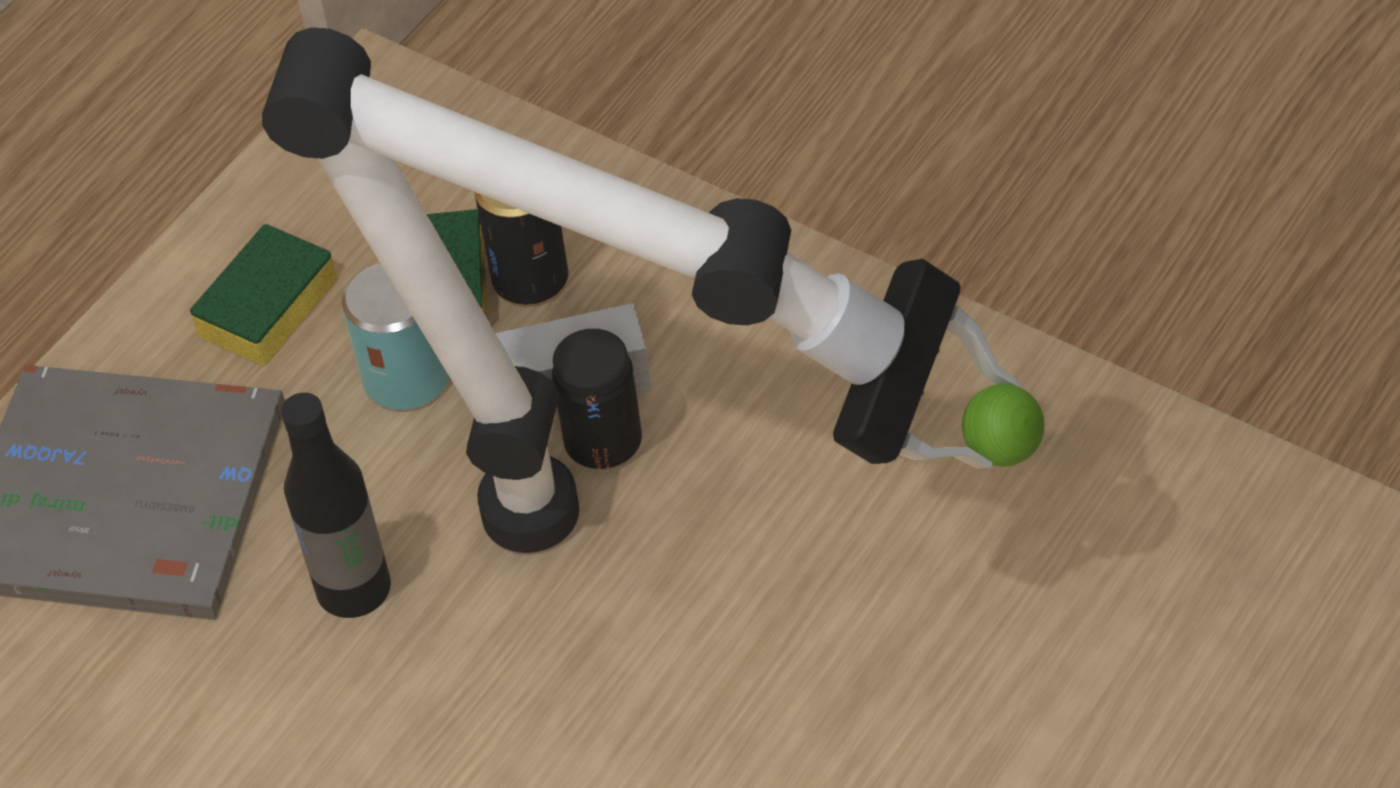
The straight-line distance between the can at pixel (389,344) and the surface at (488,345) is 0.7 ft.
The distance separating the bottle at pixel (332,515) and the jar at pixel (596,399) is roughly 0.8 ft.
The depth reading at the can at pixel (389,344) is 7.5 ft.
